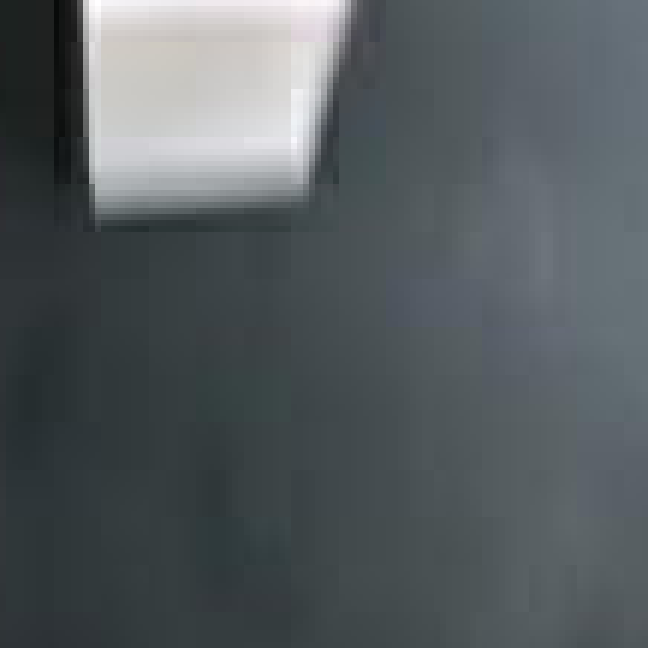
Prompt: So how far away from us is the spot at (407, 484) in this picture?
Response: 16.1 centimetres

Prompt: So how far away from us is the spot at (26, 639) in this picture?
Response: 14.5 centimetres

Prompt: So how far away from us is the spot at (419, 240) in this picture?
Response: 16.3 centimetres

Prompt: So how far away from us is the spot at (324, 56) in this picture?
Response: 13.3 centimetres

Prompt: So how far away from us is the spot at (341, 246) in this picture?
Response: 16.0 centimetres

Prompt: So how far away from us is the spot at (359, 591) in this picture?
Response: 15.8 centimetres

